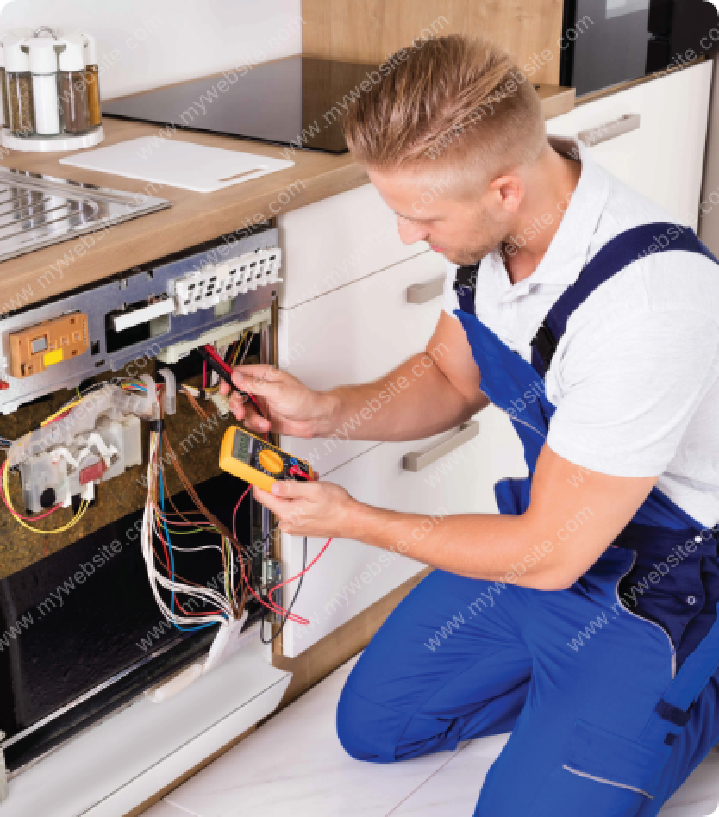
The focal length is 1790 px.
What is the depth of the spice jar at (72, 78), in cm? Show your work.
Edge pixels: (69, 35), (76, 134)
Physical size ≈ 14.7 cm
Size in pixels = sqrt((76 - 69)^2 + (134 - 35)^2) = 99 px
Depth = focal length * physical size / size in pixels = 1790 * 14.7 / 99 = 265.8 cm
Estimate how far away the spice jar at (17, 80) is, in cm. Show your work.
Edge pixels: (15, 36), (21, 136)
Physical size ≈ 14.8 cm
Size in pixels = sqrt((21 - 15)^2 + (136 - 36)^2) = 100 px
Depth = focal length * physical size / size in pixels = 1790 * 14.8 / 100 = 264.9 cm
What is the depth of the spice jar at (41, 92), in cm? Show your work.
Edge pixels: (41, 37), (48, 135)
Physical size ≈ 14.5 cm
Size in pixels = sqrt((48 - 41)^2 + (135 - 37)^2) = 98 px
Depth = focal length * physical size / size in pixels = 1790 * 14.5 / 98 = 264.8 cm
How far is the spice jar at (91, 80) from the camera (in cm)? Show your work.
Edge pixels: (89, 35), (96, 126)
Physical size ≈ 13.6 cm
Size in pixels = sqrt((96 - 89)^2 + (126 - 35)^2) = 91 px
Depth = focal length * physical size / size in pixels = 1790 * 13.6 / 91 = 267.5 cm
